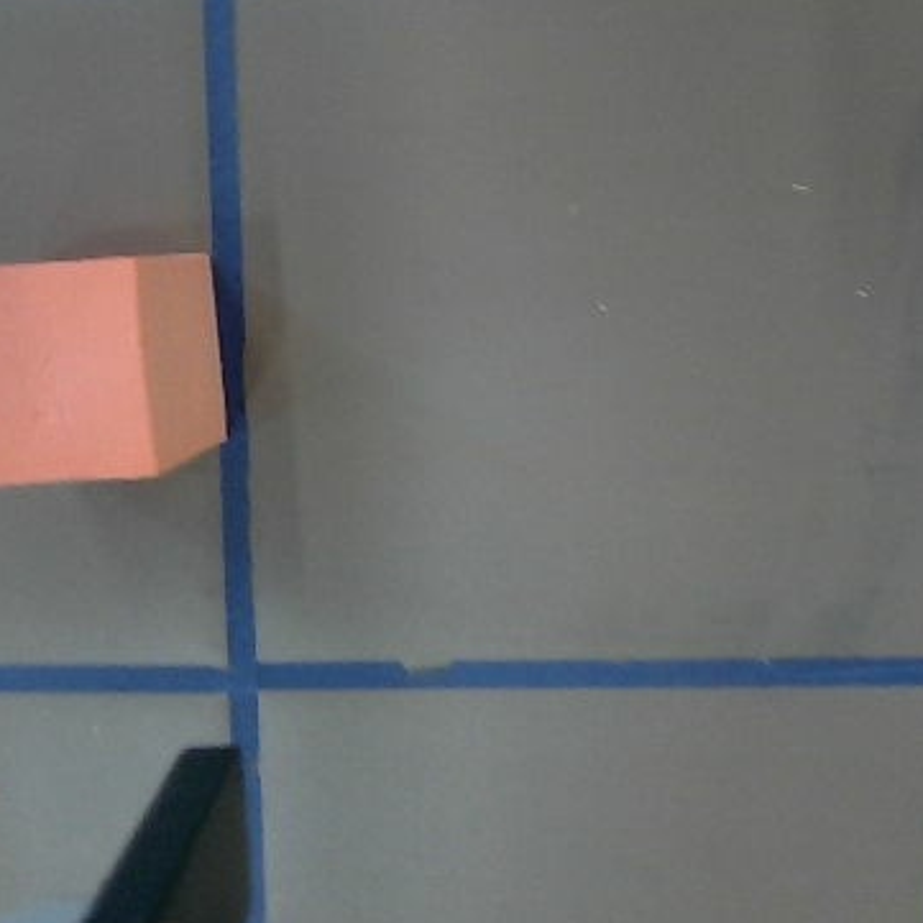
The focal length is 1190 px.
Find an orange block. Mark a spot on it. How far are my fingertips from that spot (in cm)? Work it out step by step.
Where the fingertips would meet: pixel (599, 770), depth ≈ 16.0 cm
Orange block: pixel (83, 361), depth ≈ 33.1 cm
Forward = object depth − fingertip depth = 33.1 − 16.0 = 17.1 cm
Right of the fingertips ≈ -13.1 cm
Down from the fingertips ≈ -5.3 cm
Distance = √(forward² + right² + down²) = √(17.1² + (-13.1)² + (-5.3)²) = 22.2 cm
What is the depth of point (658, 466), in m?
0.388
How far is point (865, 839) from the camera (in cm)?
39.8
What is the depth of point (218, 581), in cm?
40.0
